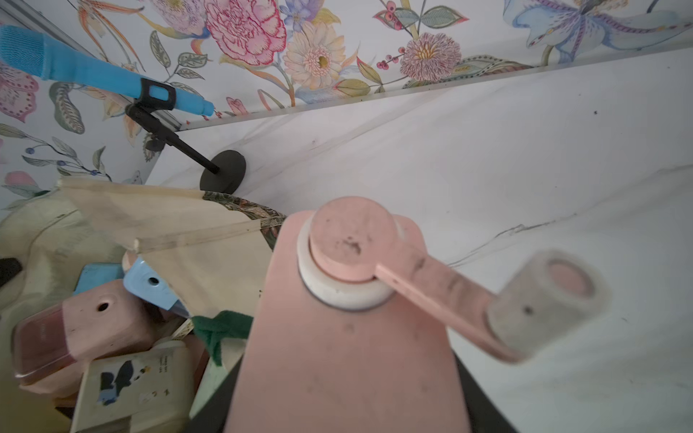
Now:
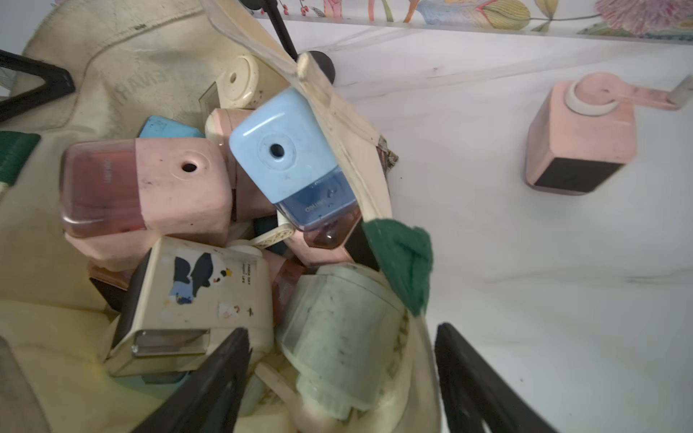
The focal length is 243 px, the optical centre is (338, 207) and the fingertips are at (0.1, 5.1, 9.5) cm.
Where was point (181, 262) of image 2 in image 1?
[106, 375]
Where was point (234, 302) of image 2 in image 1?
[152, 389]
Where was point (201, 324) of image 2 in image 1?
[124, 414]
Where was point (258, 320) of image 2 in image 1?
[174, 396]
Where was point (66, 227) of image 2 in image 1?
[19, 380]
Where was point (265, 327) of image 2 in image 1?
[181, 399]
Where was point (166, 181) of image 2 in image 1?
[85, 324]
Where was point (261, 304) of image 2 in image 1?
[177, 383]
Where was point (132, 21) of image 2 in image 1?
[54, 214]
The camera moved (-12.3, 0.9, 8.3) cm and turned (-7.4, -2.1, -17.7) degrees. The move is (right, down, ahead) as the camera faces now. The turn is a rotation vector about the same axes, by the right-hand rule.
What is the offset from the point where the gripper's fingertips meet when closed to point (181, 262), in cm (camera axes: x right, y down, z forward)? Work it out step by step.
In image 1: (106, 375)
Lens distortion: small
Corrected for the turn = (106, 375) rotated by (7.4, 2.1, 17.7) degrees = (103, 260)
Parallax in x = 103 - 181 = -78 px
Pixels from centre = 103 - 338 = -235 px
Depth = (focal length * move right - pixels from centre * move ahead) / parallax = (243 * (-12.3) - (-235) * 8.3) / (-78) = (-2988.9 - (-1950.5)) / (-78) = -1038.4 / (-78) = 13.3 cm
Right of the camera ~ -8.6 cm
Down from the camera ~ 2.8 cm
From the fingertips = (right, down, depth) - fingertips = (-8.6, 2.8, 13.3) - (0.1, 5.1, 9.5) = (-8.7, -2.3, 3.8) cm
Would the fingertips close on that exact spot? no
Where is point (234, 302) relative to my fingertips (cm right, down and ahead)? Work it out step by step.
In image 1: (152, 389)
Lens distortion: small
Corrected for the turn = (152, 389) rotated by (7.4, 2.1, 17.7) degrees = (140, 285)
Parallax in x = 140 - 234 = -94 px
Pixels from centre = 140 - 338 = -198 px
Depth = (focal length * move right - pixels from centre * move ahead) / parallax = (243 * (-12.3) - (-198) * 8.3) / (-94) = (-2988.9 - (-1643.4)) / (-94) = -1345.5 / (-94) = 14.3 cm
Right of the camera ~ -6.2 cm
Down from the camera ~ 5.3 cm
From the fingertips = (right, down, depth) - fingertips = (-6.2, 5.3, 14.3) - (0.1, 5.1, 9.5) = (-6.3, 0.2, 4.8) cm
Would the fingertips close on that exact spot? no
